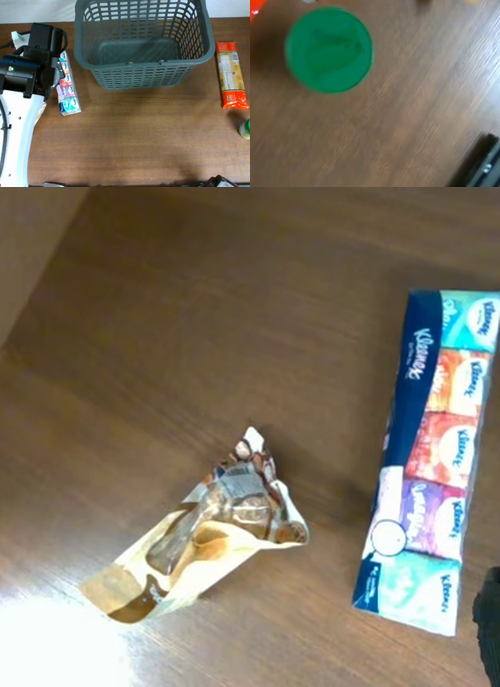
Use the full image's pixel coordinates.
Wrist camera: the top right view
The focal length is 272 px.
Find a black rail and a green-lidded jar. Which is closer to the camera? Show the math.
Black rail: at (486, 185), depth ≈ 30.5 cm
Green-lidded jar: at (328, 50), depth ≈ 20.5 cm
Depths: 20.5 < 30.5
Answer: green-lidded jar
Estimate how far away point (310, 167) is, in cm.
30.5
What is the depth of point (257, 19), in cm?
27.5
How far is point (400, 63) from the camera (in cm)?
29.4
